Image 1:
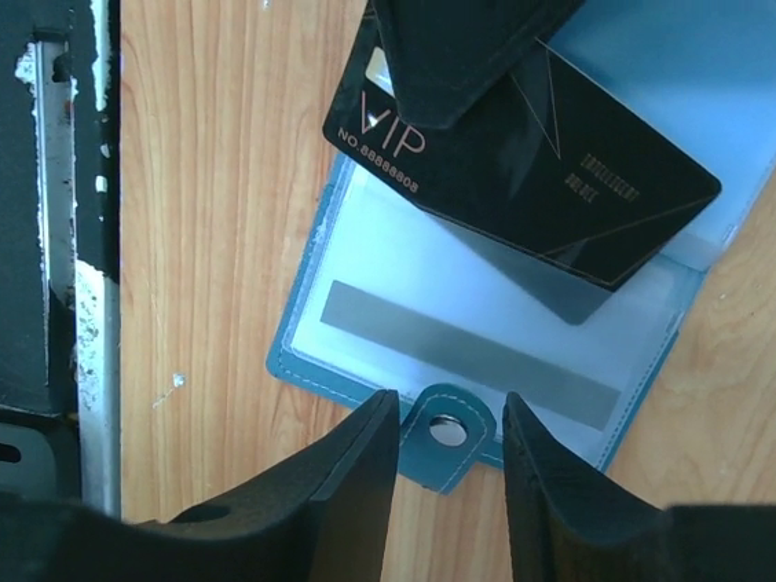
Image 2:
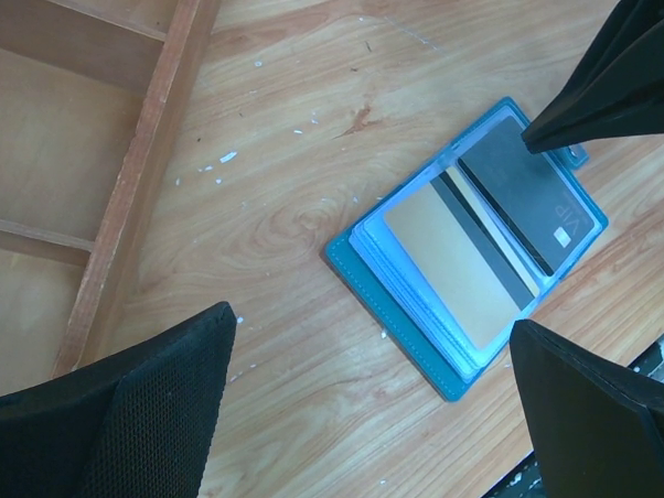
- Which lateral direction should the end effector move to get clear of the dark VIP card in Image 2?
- Left.
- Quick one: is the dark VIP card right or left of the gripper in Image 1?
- Right.
